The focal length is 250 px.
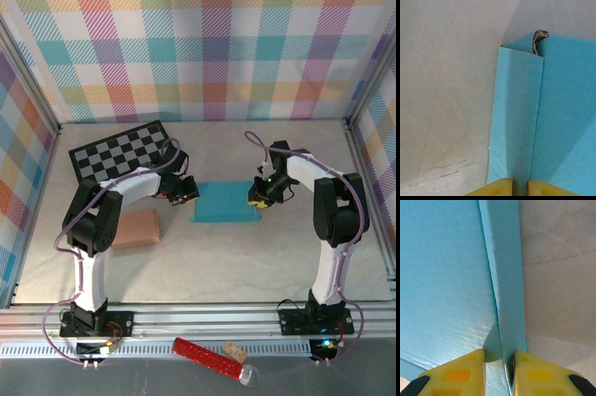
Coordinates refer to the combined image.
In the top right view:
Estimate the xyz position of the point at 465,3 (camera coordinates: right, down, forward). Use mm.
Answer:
(-11, -34, 90)

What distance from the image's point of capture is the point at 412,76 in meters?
0.09

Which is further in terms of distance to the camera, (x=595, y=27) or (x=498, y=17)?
(x=595, y=27)

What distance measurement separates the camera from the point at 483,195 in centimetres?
7.7

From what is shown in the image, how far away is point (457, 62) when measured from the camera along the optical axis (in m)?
0.10

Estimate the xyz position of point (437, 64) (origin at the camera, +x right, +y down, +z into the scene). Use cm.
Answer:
(-2.2, -1.2, 9.2)

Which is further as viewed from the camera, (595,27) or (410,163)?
(595,27)

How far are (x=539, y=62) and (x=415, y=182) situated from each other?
6.8cm

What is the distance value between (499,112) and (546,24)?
4.4cm

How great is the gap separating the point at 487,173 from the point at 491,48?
57mm

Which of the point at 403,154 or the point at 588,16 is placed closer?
the point at 403,154

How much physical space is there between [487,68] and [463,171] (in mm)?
46

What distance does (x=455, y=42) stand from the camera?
93 millimetres

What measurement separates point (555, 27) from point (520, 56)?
0.03m

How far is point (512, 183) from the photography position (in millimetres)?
85

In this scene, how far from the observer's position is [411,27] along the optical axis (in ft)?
0.28

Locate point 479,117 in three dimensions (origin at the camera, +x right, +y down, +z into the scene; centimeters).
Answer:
(-0.8, 0.8, 10.5)

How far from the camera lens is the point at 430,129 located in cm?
9.7

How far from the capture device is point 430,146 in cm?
9.9

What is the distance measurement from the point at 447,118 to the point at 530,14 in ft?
0.18

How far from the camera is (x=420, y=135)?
0.314 feet
